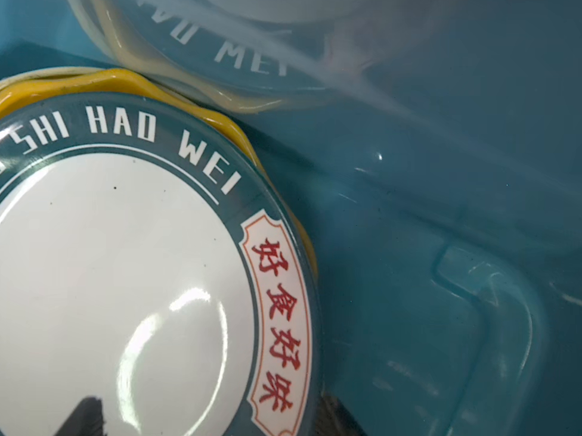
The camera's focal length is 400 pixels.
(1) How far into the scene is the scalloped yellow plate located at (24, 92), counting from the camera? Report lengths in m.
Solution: roughly 0.142 meters
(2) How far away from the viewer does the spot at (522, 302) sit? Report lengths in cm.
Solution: roughly 18.4 centimeters
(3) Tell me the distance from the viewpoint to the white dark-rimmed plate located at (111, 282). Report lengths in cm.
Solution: roughly 16.0 centimeters
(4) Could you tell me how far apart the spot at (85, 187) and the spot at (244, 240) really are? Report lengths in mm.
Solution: roughly 71 millimeters
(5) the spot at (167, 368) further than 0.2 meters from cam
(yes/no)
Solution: no
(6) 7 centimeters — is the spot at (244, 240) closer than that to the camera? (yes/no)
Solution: no
